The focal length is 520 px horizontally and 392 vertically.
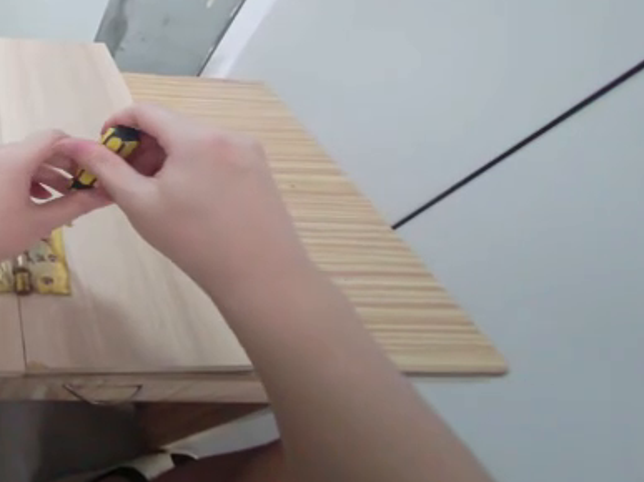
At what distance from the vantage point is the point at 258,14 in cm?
74.9

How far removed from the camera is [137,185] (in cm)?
27.4

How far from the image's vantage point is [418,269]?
614mm

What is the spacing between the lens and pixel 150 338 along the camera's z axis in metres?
0.414

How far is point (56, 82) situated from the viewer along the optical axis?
1.815ft

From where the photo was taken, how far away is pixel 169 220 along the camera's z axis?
0.267 m

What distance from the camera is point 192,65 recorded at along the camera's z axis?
2.712ft

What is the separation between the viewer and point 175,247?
272mm

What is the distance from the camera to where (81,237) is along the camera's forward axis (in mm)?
433
